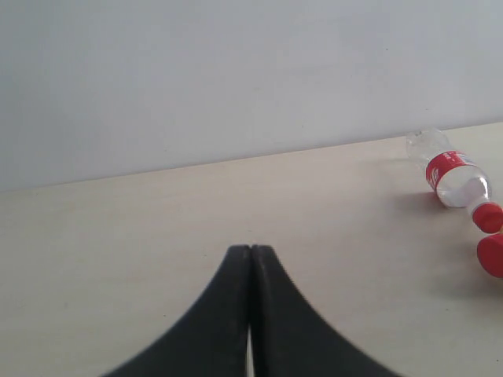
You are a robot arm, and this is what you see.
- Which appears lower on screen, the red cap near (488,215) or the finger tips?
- the finger tips
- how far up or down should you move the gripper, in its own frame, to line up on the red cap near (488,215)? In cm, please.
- 11.1 cm down
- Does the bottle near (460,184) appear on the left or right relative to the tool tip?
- right
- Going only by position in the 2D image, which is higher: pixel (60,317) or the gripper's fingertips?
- the gripper's fingertips
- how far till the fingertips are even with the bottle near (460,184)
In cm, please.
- 34.1 cm
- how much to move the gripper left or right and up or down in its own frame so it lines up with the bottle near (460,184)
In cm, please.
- 25.5 cm right and 11.1 cm down
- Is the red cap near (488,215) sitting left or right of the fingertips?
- right
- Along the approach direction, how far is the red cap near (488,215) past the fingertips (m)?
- 0.258 m
